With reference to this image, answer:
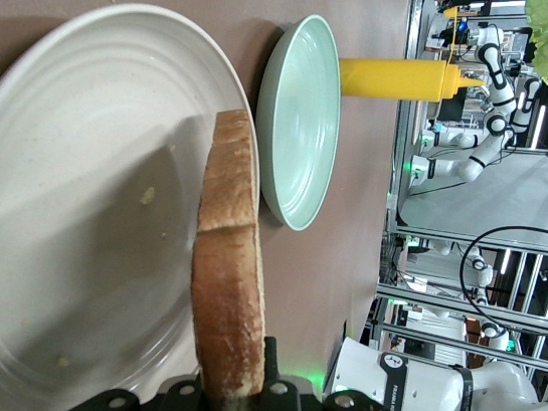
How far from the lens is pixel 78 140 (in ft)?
0.493

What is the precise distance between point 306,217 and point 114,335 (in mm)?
268

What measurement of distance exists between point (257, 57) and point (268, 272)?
0.673 ft

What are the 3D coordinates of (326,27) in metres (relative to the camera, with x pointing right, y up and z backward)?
(0.050, 0.171, -0.376)

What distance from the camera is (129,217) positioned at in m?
0.183

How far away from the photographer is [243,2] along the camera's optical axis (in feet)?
0.909

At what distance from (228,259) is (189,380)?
2.00 inches

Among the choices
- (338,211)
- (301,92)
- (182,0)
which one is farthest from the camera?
(338,211)

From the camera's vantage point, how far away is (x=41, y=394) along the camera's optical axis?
0.144 metres

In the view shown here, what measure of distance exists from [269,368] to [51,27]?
0.149 m

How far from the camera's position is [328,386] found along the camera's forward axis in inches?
32.15

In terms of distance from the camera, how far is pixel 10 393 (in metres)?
0.129

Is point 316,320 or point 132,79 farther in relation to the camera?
point 316,320

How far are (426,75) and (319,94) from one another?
0.439 ft

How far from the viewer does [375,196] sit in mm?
1121

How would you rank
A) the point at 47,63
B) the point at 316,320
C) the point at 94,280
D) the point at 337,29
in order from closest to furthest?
the point at 47,63
the point at 94,280
the point at 337,29
the point at 316,320

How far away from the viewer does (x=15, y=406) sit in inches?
5.09

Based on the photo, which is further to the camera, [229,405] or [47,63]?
[47,63]

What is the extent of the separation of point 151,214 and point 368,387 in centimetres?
75.7

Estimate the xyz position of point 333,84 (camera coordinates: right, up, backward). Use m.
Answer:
(0.067, 0.137, -0.445)

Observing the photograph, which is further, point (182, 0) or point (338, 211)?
point (338, 211)

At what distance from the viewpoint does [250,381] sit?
10.2 centimetres

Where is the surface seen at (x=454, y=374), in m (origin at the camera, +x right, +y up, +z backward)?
(0.374, -0.349, -0.800)
